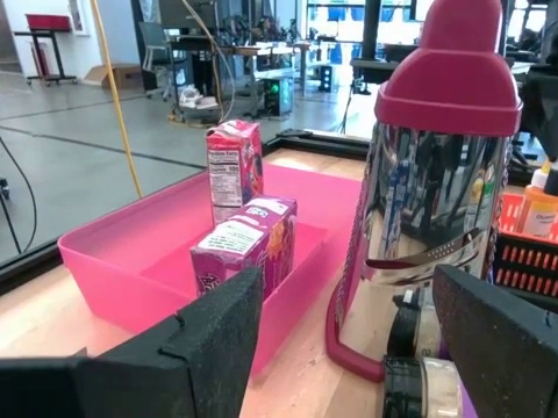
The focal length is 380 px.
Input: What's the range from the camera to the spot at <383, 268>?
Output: Approx. 23.8 cm.
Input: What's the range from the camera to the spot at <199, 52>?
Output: Approx. 441.0 cm.
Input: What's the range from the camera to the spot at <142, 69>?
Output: Approx. 533.3 cm.
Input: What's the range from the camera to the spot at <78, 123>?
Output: Approx. 402.4 cm.
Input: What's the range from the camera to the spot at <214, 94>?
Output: Approx. 452.8 cm.
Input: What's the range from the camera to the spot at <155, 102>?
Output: Approx. 524.5 cm.
